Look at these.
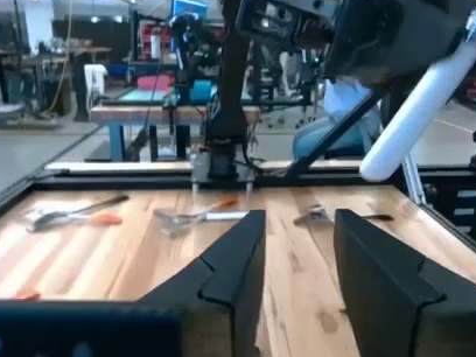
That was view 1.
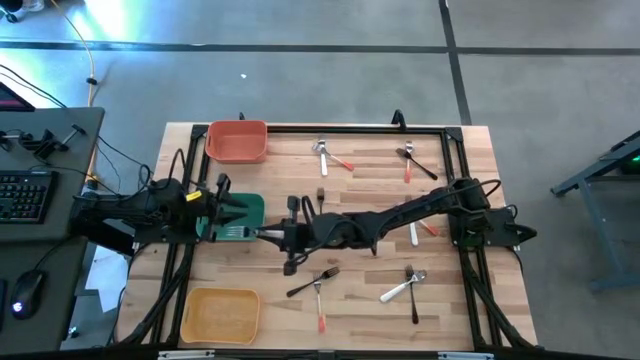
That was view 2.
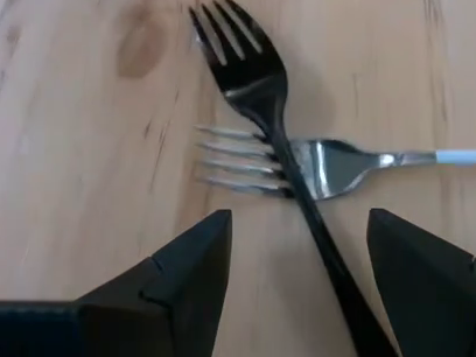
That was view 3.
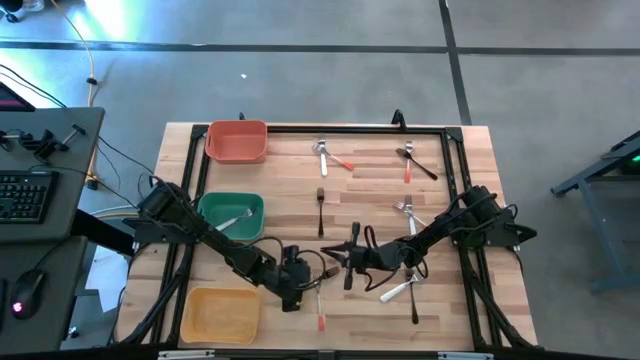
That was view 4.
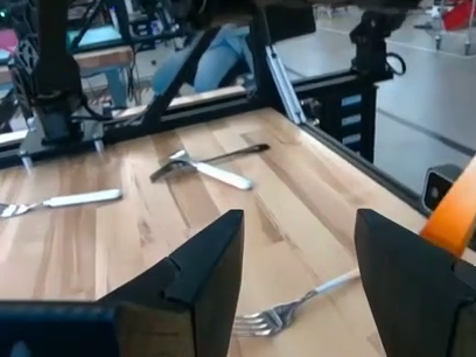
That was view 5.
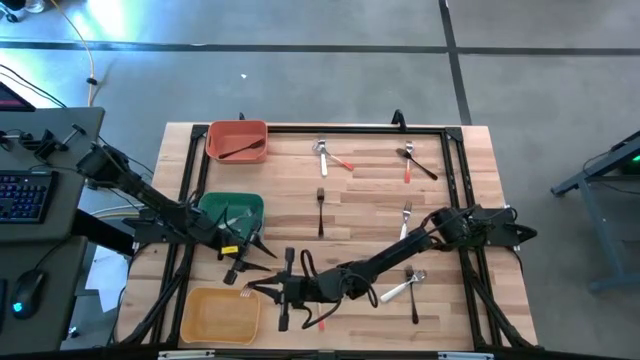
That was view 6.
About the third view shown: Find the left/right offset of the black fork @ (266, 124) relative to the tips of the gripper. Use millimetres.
left by 12 millimeters
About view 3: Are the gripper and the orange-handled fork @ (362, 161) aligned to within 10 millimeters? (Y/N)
N
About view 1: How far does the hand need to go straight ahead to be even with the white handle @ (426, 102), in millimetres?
70 millimeters
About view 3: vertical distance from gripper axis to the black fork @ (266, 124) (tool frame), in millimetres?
up by 23 millimeters
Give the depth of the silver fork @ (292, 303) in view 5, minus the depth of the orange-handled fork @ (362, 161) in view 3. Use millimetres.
169 millimeters
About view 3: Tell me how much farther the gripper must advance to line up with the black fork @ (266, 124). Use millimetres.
31 millimeters
